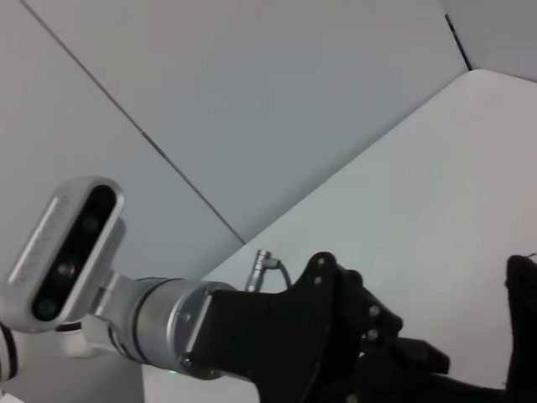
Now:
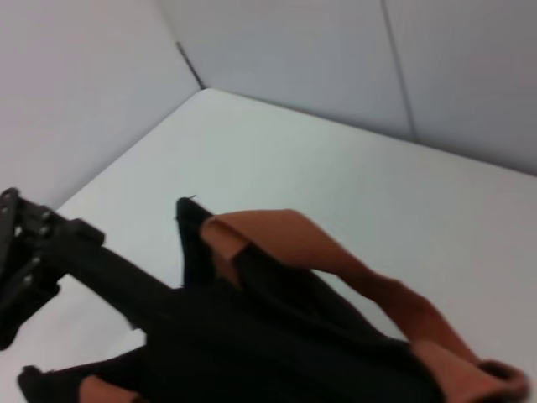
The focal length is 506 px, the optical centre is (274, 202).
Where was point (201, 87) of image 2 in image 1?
[469, 68]
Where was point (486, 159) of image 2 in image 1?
out of view
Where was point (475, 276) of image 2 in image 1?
out of view
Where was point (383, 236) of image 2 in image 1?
out of view
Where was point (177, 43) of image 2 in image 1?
[446, 15]
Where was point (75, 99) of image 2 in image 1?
[333, 83]
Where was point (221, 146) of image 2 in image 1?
[495, 141]
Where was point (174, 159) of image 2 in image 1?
[432, 153]
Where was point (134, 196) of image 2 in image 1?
[385, 190]
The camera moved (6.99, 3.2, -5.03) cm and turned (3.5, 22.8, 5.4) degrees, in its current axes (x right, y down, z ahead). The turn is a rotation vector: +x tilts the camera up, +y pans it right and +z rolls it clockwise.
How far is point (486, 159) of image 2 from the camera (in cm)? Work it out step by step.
Match in image 1: out of view, so can't triangulate
Estimated depth ≈ 48.8 cm
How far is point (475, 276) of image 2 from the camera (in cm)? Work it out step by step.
Match in image 1: out of view, so can't triangulate
Estimated depth ≈ 40.2 cm
